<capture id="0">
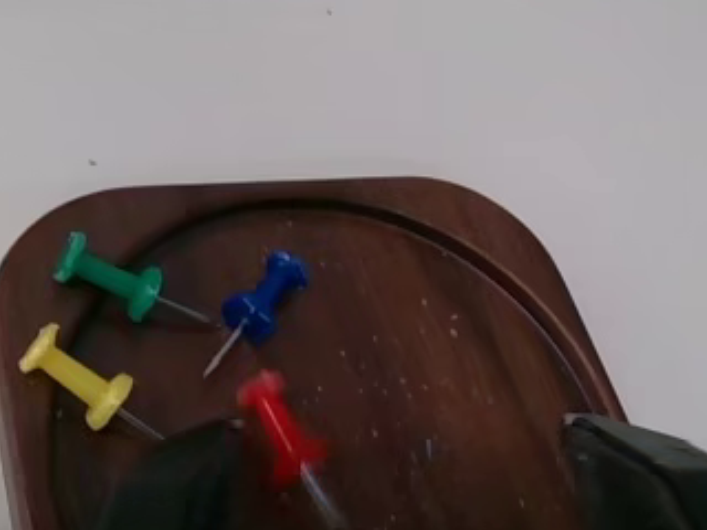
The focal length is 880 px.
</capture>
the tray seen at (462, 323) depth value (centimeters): 15.4
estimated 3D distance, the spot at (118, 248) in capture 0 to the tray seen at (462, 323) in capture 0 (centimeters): 6.1
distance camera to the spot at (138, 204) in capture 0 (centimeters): 13.9
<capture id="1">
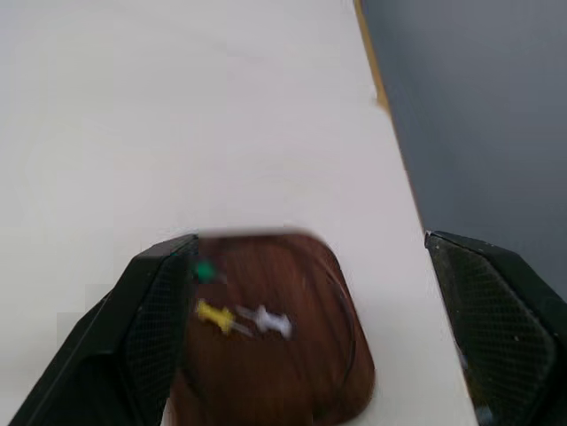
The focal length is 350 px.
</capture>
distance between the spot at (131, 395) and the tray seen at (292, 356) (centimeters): 12.2
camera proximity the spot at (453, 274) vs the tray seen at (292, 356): spot at (453, 274)
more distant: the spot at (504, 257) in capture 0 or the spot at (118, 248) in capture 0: spot at (504, 257) in capture 0
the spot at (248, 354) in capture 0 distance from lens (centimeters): 13.4
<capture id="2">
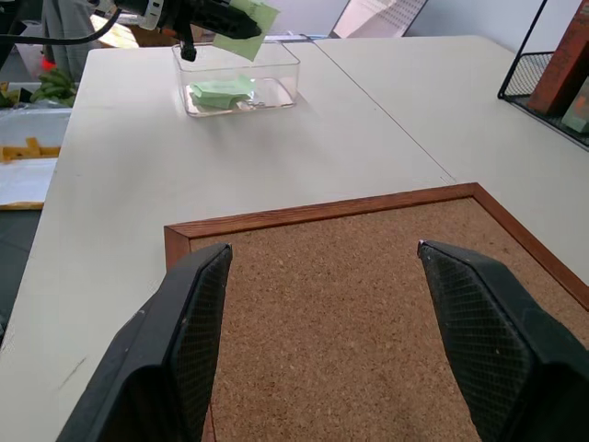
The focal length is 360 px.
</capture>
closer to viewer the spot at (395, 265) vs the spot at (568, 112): spot at (395, 265)
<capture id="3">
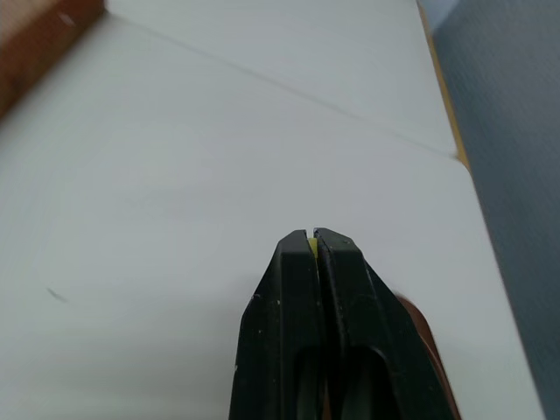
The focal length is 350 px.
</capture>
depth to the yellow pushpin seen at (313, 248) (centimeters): 8.3
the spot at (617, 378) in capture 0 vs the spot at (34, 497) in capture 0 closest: spot at (34, 497) in capture 0
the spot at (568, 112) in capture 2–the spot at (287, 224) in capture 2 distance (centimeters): 43.6
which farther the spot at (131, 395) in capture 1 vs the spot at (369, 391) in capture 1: spot at (369, 391) in capture 1
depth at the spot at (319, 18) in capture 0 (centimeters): 19.3
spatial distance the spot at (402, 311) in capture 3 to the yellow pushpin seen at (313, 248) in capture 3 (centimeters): 2.6
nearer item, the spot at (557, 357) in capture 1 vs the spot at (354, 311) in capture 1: spot at (557, 357) in capture 1
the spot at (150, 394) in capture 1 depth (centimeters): 6.7
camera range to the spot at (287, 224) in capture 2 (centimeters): 29.2
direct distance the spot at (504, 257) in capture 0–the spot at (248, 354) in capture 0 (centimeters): 5.5
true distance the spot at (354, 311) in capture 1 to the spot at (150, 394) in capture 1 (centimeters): 14.2
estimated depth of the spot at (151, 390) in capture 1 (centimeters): 6.7
